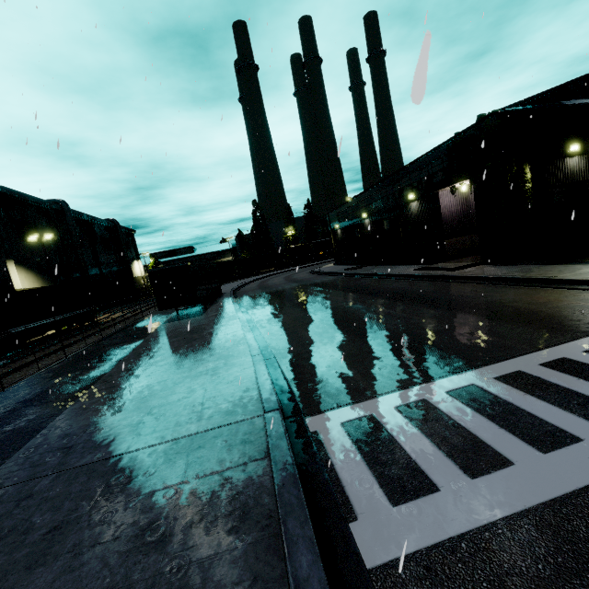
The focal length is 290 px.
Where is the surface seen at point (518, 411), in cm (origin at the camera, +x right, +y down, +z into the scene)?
(353, 185, 464)

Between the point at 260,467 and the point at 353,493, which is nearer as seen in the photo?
the point at 353,493

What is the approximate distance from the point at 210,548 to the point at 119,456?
117 inches

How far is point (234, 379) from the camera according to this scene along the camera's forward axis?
7.56 m

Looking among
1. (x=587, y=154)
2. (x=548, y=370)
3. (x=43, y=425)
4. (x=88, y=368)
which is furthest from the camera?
(x=587, y=154)

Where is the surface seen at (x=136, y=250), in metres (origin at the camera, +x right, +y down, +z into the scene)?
(-36.61, -10.14, 68.31)

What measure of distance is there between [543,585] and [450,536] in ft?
2.39

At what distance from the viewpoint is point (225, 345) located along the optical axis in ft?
36.4

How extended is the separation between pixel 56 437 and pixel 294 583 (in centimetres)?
632

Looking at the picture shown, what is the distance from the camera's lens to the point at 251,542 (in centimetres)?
306

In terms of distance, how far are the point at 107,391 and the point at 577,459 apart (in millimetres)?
10237

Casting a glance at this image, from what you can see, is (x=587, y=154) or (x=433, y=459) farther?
(x=587, y=154)

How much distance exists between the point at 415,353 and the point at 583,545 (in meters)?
4.96

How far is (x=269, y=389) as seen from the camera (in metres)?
6.50

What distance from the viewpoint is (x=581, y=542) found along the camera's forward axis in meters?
2.71

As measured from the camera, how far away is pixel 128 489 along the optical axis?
167 inches

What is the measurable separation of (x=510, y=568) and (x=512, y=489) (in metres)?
0.96

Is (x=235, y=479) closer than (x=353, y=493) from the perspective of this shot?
No

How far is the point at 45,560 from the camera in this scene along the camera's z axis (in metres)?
3.34

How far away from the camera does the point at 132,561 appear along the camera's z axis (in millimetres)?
3113

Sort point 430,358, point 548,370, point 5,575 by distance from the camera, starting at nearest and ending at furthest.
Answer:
point 5,575 → point 548,370 → point 430,358

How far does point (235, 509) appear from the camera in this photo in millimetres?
3525

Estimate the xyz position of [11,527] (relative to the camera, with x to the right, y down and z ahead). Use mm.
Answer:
(-3799, 3132, 3953)
